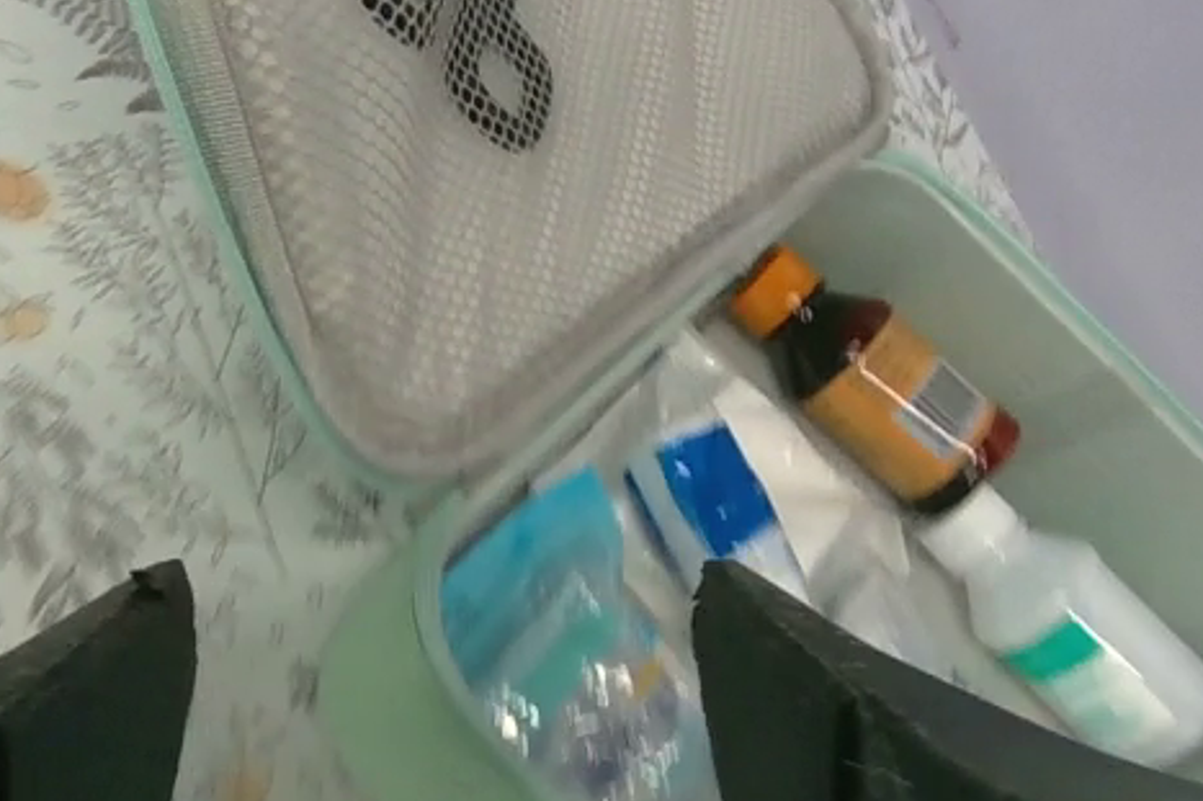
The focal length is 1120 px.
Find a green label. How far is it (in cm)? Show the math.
Location: (1062, 650)
Endpoints: (1020, 676), (1089, 631)
Span in pixels = sqrt((1089 - 1020)^2 + (676 - 631)^2) = 82 px
True span: about 2.6 cm
Distance from the camera = focal length * true span / span in pixels = 1120 * 2.6 / 82 = 35.5 cm
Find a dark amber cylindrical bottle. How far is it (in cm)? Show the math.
Location: (874, 385)
Endpoints: (822, 426), (910, 329)
Span in pixels = sqrt((910 - 822)^2 + (426 - 329)^2) = 131 px
True span: about 4.3 cm
Distance from the camera = focal length * true span / span in pixels = 1120 * 4.3 / 131 = 36.8 cm
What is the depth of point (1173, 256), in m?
0.459
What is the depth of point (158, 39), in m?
0.187
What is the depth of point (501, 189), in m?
0.248
